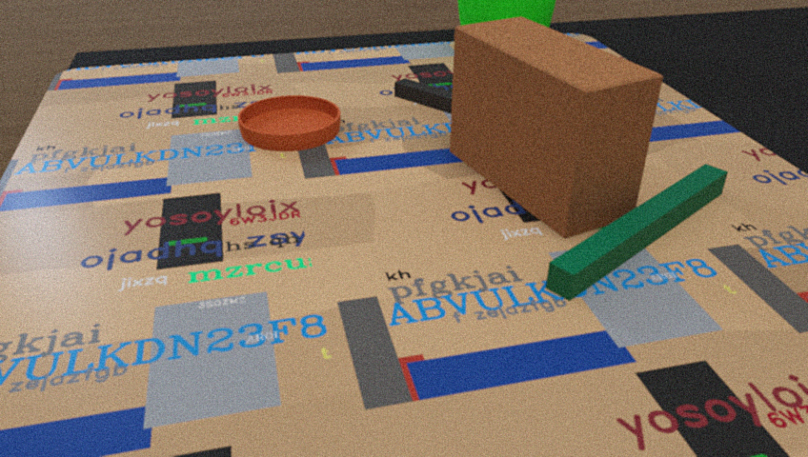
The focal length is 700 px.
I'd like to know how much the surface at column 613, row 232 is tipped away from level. 0 deg.
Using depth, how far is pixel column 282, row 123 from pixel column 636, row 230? 20 centimetres.
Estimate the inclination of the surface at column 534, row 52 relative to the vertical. 90 deg.
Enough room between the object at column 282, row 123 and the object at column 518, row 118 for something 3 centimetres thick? Yes.
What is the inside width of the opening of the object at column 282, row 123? 5 centimetres.
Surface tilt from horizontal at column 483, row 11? 85 deg.
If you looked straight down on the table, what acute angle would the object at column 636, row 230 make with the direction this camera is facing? 47 deg.
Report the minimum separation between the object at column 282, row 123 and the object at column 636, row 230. 16 centimetres.
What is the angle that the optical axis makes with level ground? 32 deg.
